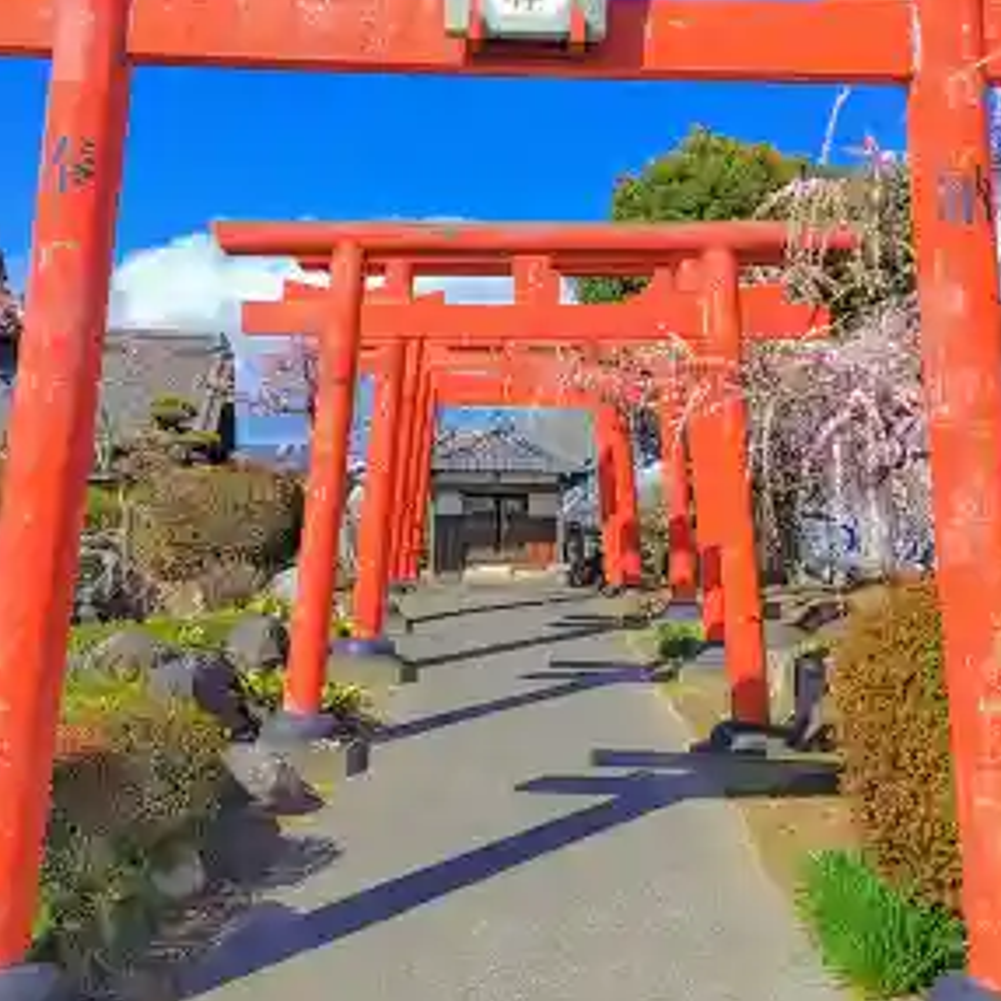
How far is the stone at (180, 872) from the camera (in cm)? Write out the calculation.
Endpoints: (160, 894), (202, 859)
Physical size ~ 27.2 cm
Apparent size = sqrt((202 - 160)**2 + (894 - 859)**2) = 55 px
Focal length ~ 1410 px
Distance = focal length * physical size / apparent size = 1410 * 27.2 / 55 = 697.3 cm
